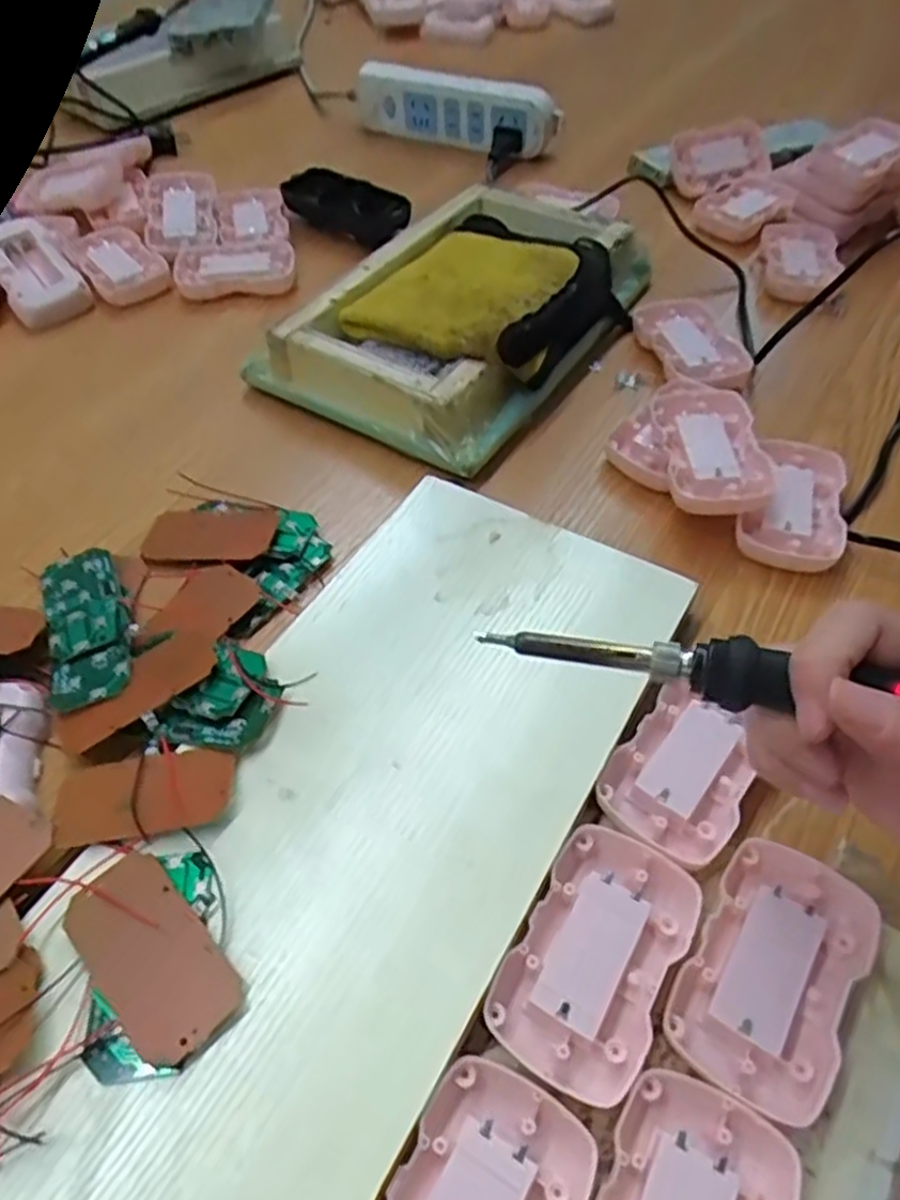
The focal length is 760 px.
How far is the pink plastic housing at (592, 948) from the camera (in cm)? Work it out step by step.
Endpoints: (654, 849), (539, 1080)
Actual size ≈ 9.5 cm
Size in the image = √((654 − 539)² + (1080 − 849)²) = 258 px
Depth = focal length × actual size ÷ size in the image = 760 × 9.5 ÷ 258 = 28.0 cm
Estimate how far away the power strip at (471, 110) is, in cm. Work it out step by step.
Endpoints: (354, 92), (560, 125)
Actual size ≈ 19.1 cm
Size in the image = √((560 − 354)² + (125 − 92)²) = 209 px
Depth = focal length × actual size ÷ size in the image = 760 × 19.1 ÷ 209 = 69.5 cm
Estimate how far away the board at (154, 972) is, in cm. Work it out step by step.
Endpoints: (94, 878), (207, 1043)
Actual size ≈ 7.2 cm
Size in the image = √((207 − 94)² + (1043 − 878)²) = 200 px
Depth = focal length × actual size ÷ size in the image = 760 × 7.2 ÷ 200 = 27.4 cm
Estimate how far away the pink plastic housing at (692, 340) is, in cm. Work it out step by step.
Endpoints: (649, 301), (739, 391)
Actual size ≈ 8.7 cm
Size in the image = √((739 − 649)² + (391 − 301)²) = 127 px
Depth = focal length × actual size ÷ size in the image = 760 × 8.7 ÷ 127 = 52.1 cm
